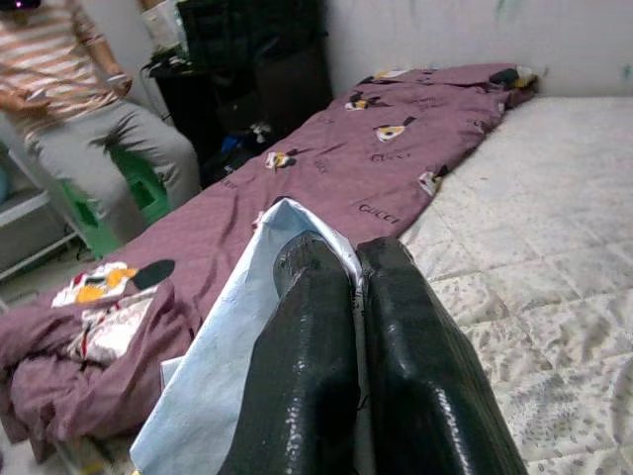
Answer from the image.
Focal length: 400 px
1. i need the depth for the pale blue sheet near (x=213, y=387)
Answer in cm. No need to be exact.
9 cm
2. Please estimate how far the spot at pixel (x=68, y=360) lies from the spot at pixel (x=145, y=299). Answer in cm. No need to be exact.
15 cm
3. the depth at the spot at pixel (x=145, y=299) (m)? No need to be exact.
0.68 m
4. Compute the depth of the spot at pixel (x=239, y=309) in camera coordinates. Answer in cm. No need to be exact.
9 cm
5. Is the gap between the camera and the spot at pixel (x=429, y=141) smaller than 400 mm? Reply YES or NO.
NO
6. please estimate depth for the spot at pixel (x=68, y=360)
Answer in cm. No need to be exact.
66 cm
